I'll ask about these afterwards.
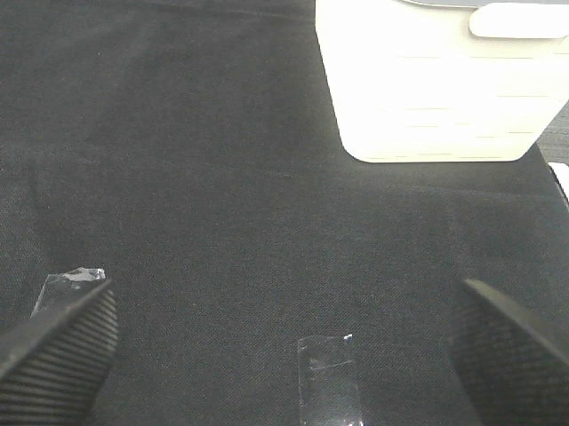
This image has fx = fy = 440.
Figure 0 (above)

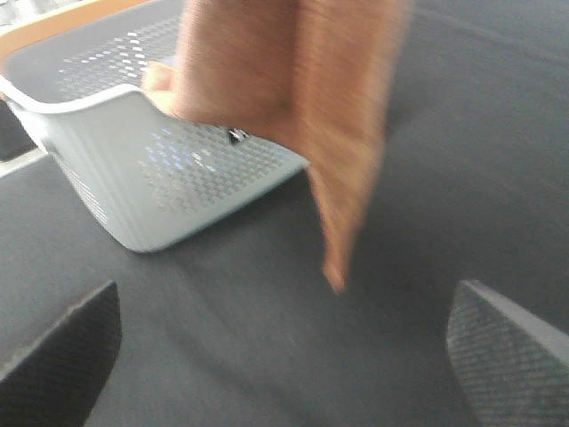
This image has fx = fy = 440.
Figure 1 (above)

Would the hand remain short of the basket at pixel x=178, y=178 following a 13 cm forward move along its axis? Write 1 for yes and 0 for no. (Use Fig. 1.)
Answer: 1
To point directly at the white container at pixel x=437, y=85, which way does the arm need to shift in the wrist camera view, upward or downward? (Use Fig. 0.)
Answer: Up
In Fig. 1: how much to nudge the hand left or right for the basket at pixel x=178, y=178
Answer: 8.0 cm left
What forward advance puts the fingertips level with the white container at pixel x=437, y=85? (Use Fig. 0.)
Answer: Roughly 26.4 cm
